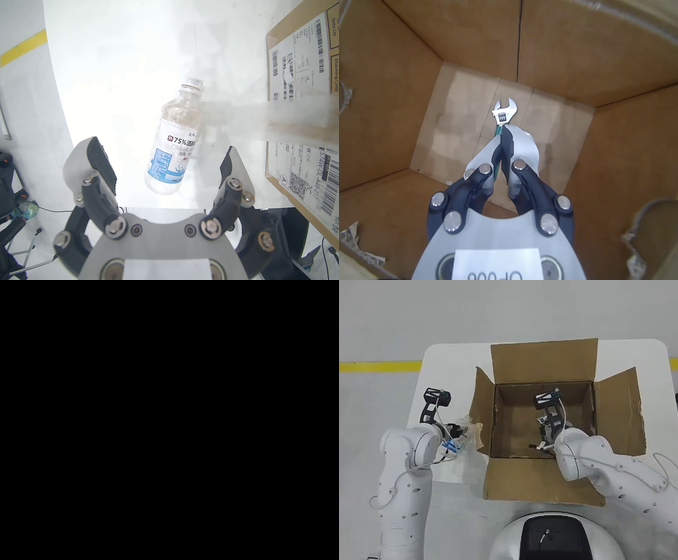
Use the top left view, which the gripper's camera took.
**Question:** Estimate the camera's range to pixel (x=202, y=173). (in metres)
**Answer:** 0.246

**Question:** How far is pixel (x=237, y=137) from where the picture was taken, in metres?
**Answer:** 0.218

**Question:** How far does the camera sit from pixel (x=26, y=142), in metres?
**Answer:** 1.112

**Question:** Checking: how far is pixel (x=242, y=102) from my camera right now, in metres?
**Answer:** 0.202

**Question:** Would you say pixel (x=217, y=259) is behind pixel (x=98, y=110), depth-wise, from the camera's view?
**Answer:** nope

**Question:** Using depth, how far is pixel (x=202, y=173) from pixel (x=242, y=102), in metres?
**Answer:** 0.143

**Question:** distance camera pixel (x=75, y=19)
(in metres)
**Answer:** 0.208

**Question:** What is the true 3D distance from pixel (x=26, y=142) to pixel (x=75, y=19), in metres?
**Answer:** 1.478

